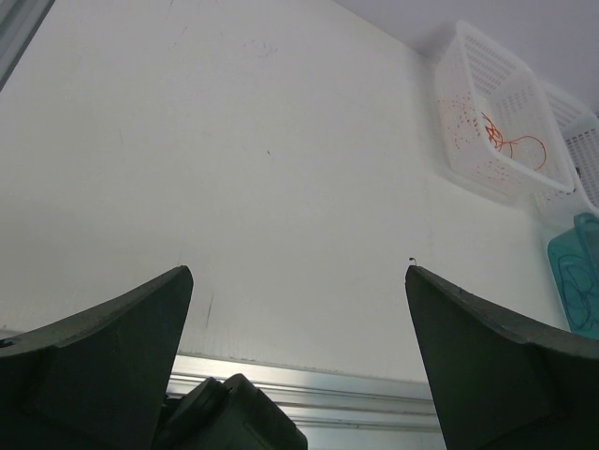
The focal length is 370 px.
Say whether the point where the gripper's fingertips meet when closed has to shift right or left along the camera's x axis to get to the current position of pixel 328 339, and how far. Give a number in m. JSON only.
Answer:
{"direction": "right", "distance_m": 0.049}

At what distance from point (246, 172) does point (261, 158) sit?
35 mm

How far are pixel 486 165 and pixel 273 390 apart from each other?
51.4 cm

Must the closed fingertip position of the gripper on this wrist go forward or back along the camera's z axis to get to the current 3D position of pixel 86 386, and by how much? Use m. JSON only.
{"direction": "back", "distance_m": 0.071}

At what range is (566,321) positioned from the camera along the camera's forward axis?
0.688 metres

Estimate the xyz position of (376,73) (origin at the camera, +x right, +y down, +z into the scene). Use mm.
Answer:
(172, -315, 709)

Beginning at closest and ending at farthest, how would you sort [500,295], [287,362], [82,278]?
[82,278] < [287,362] < [500,295]

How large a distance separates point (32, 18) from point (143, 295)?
498 mm

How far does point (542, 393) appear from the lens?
0.207 ft

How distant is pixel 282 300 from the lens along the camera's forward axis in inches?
17.13

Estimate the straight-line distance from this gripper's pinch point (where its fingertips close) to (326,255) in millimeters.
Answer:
341

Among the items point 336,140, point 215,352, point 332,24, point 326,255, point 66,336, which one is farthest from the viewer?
point 332,24

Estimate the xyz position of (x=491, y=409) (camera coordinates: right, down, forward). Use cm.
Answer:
(4.6, 4.0, 8.1)

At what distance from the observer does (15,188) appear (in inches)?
13.98

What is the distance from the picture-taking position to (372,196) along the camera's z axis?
56.9cm

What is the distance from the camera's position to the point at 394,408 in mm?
451

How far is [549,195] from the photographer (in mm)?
782

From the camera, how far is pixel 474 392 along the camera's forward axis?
89 millimetres

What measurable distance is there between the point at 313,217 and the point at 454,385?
15.96 inches

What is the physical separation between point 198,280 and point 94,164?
6.61 inches

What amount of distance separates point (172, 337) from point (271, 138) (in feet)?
1.408

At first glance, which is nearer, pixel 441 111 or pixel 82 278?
pixel 82 278

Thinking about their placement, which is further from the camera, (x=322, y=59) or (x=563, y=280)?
(x=563, y=280)

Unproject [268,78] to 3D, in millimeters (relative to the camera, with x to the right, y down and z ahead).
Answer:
(-34, -242, 566)

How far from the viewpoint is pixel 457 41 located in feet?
2.324

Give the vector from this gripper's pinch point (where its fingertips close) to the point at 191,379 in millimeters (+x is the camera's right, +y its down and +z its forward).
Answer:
(-96, 127, 213)

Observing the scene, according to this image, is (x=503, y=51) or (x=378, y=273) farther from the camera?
(x=503, y=51)
